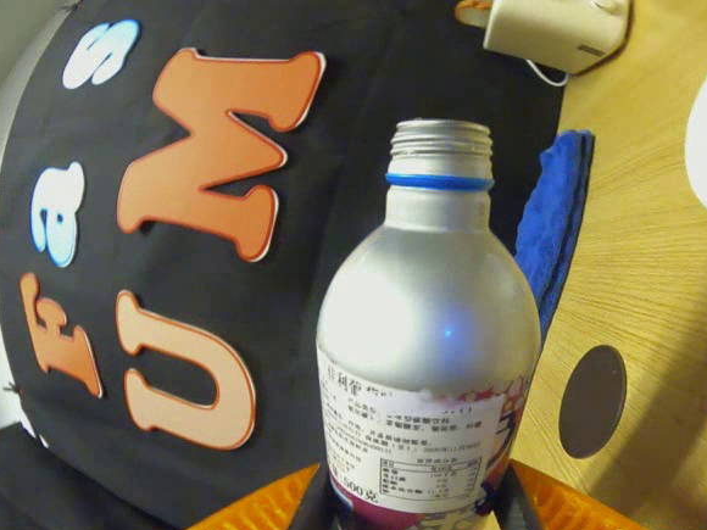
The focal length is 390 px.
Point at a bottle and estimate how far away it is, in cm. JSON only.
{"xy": [430, 328], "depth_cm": 8.2}
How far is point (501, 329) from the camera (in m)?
0.086
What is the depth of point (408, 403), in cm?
8.5
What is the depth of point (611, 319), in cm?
25.1
